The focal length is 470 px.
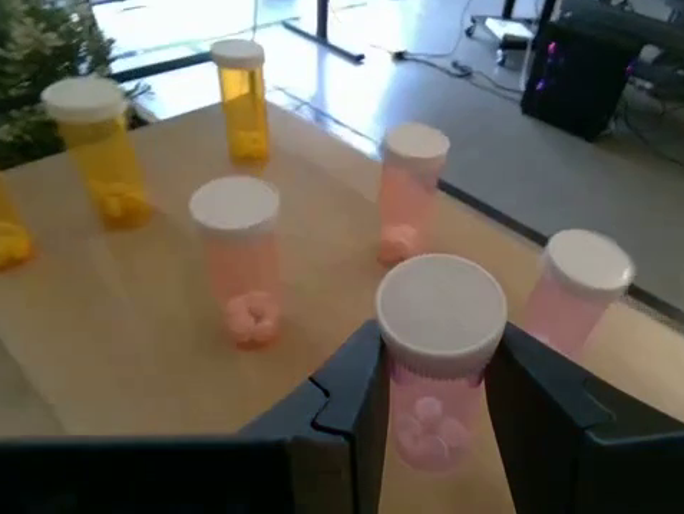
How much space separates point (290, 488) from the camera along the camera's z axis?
3.7 centimetres

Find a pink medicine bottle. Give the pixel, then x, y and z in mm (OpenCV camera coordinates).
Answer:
[438,358], at (18, 18, 83)

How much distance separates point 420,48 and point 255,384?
3.28 meters

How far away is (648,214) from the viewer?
1885 mm

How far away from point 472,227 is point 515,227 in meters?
1.65

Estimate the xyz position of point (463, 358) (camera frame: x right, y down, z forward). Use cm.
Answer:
(2.2, 1.8, 8.2)

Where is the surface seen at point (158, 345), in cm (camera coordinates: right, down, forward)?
(-6.7, 3.3, 18.1)

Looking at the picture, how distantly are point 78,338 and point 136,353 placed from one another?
2.3 cm

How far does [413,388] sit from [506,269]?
0.14 metres

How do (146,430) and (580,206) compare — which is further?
(580,206)

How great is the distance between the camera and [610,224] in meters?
1.82

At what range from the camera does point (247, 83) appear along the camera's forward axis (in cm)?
24.3

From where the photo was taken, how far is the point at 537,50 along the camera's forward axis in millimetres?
2316

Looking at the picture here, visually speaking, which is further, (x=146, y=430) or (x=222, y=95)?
(x=222, y=95)

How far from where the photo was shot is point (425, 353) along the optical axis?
83 mm

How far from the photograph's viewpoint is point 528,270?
0.720 feet

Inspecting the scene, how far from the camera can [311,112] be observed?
2325 mm

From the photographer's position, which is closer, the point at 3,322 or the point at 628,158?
the point at 3,322
